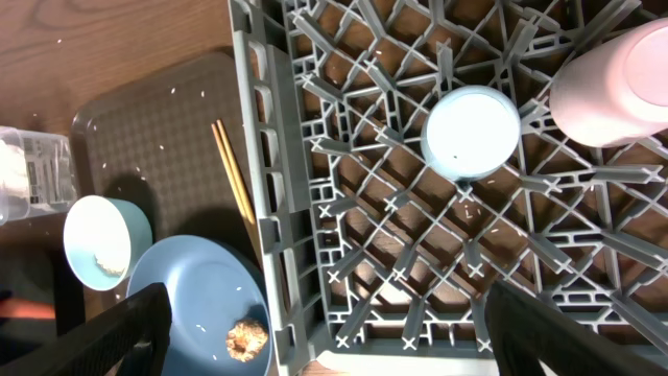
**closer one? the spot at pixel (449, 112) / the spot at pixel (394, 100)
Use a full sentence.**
For the spot at pixel (449, 112) versus the spot at pixel (394, 100), closer to the camera is the spot at pixel (449, 112).

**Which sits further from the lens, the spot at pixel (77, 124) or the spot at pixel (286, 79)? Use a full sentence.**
Given the spot at pixel (286, 79) and the spot at pixel (77, 124), the farther one from the lens is the spot at pixel (77, 124).

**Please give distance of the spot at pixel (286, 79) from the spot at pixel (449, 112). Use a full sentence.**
The distance of the spot at pixel (286, 79) from the spot at pixel (449, 112) is about 18.4 cm.

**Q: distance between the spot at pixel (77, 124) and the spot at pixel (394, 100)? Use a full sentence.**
The estimated distance from the spot at pixel (394, 100) to the spot at pixel (77, 124) is 45.8 cm.

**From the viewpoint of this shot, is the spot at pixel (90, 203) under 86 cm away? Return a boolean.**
True

